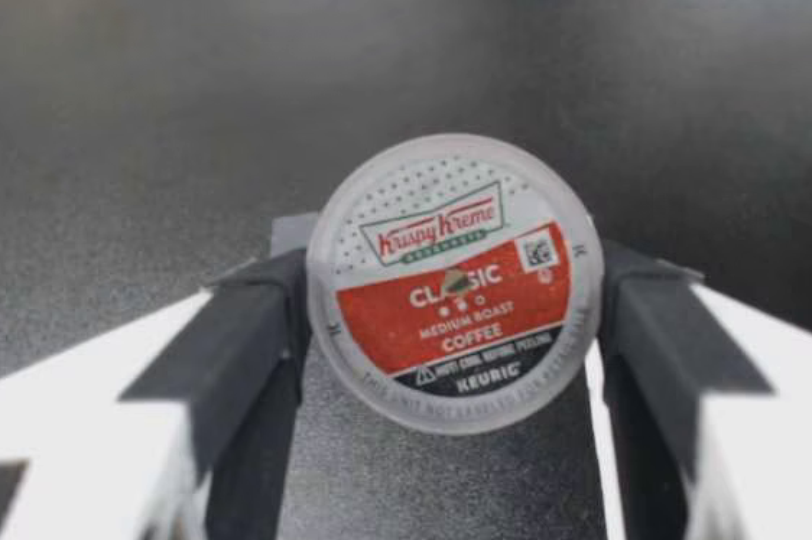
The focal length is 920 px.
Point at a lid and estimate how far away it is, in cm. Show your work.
Position in the image: (455, 254)
Edge pixels: (454, 135), (454, 433)
Span in pixels = 433 − 135 = 298 px
True span ≈ 3.8 cm
Depth = focal length × true span / span in pixels = 920 × 3.8 / 298 = 11.7 cm
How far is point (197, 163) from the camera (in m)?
0.378
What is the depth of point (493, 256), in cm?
11.5
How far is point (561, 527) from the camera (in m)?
0.266
